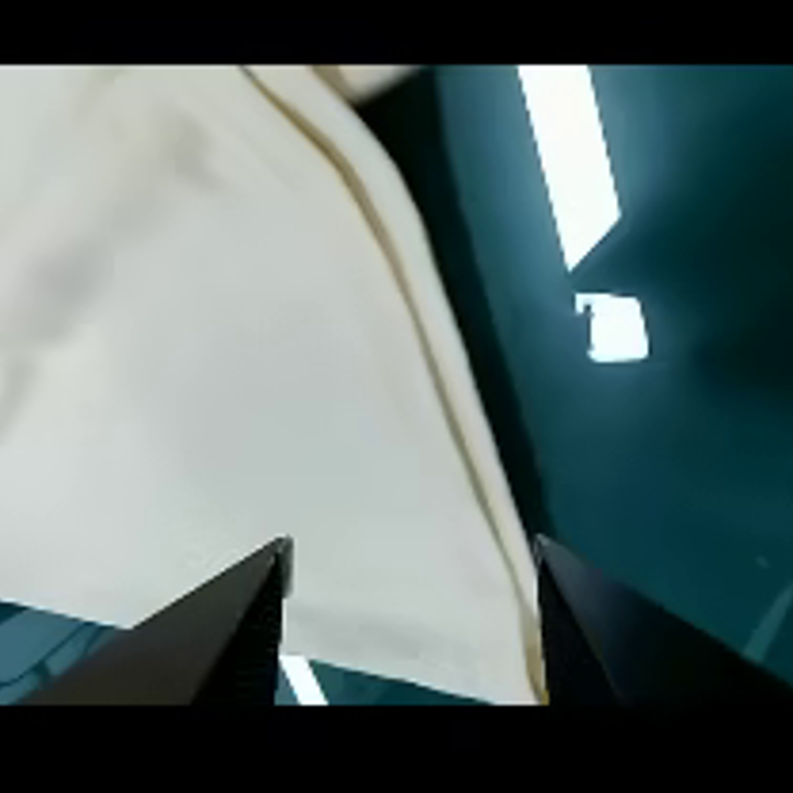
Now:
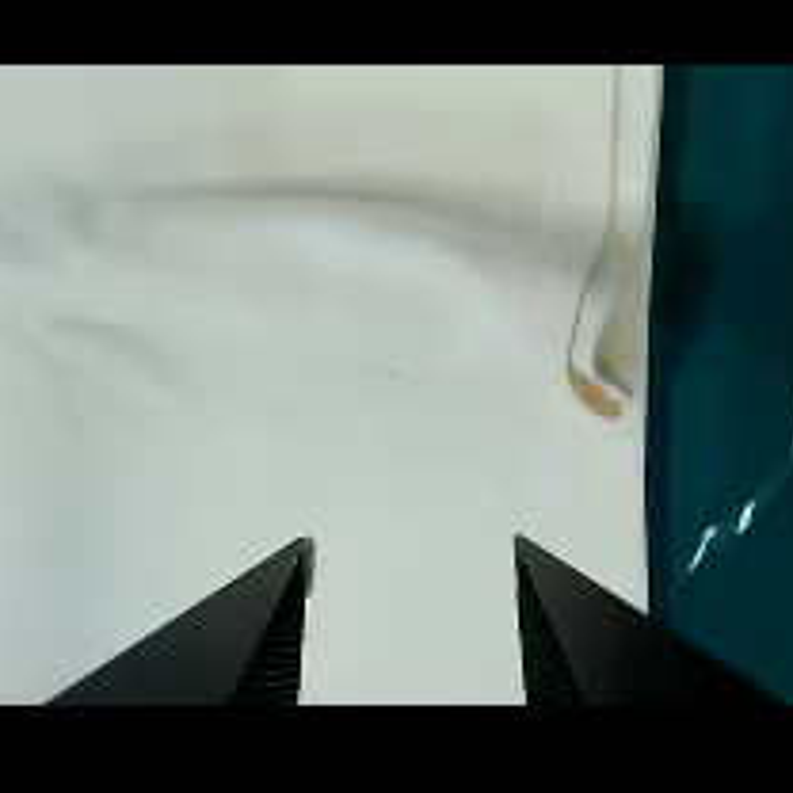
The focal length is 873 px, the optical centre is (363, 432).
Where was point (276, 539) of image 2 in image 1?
[123, 373]
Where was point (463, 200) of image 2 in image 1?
out of view
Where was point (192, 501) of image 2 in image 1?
[40, 351]
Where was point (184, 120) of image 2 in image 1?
out of view
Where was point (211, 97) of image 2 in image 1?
out of view
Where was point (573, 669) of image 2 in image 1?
on the gripper
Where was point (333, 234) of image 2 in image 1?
out of view
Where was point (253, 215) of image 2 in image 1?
out of view
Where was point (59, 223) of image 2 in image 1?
out of view
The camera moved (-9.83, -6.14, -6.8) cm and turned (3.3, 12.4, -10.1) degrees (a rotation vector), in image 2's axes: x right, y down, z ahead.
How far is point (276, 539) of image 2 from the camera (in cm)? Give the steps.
Same point in image 1: (123, 373)
Lens distortion: small
Without the rotation = (123, 373) rotated by (-3.3, -12.4, 10.1) degrees = (-83, 358)
Shift in x = -83 − 276 = -359 px
Pixels from centre = -83 − 363 = -446 px
Depth = (focal length × move right − pixels from centre × move ahead) ÷ shift = (873 × (-9.83) − (-446) × (-6.8)) ÷ (-359) = (-8581.59 − 3032.8) ÷ (-359) = -11614.39 ÷ (-359) = 32.4 cm
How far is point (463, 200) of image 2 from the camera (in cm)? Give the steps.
Same point in image 1: out of view, so can't triangulate
Depth ≈ 24.1 cm
